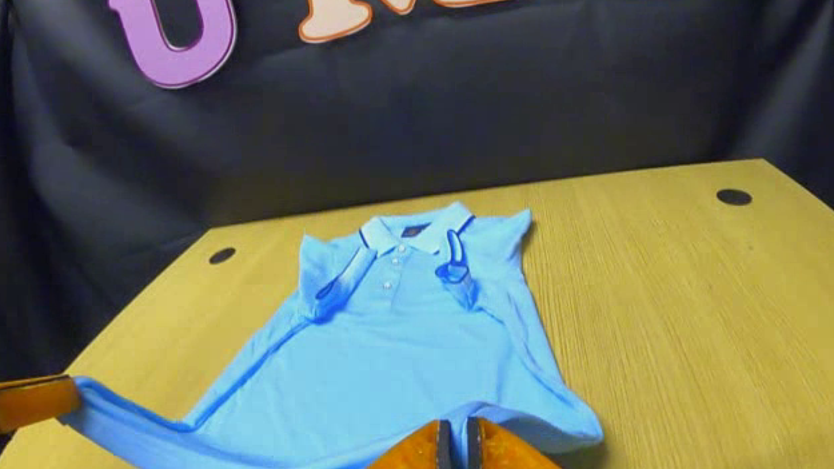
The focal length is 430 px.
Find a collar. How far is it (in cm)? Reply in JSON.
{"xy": [380, 233], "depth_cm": 63.4}
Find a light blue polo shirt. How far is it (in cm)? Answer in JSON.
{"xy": [398, 346], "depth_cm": 41.3}
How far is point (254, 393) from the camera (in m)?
0.38
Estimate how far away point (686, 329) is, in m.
0.35
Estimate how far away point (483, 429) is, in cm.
12.9
